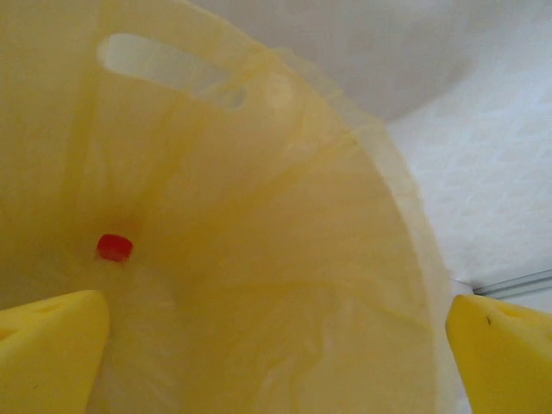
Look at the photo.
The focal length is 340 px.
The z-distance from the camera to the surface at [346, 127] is 20.9 cm.
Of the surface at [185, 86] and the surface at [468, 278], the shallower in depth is the surface at [185, 86].
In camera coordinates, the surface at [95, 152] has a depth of 23.5 cm.
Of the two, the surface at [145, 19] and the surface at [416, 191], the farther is the surface at [416, 191].
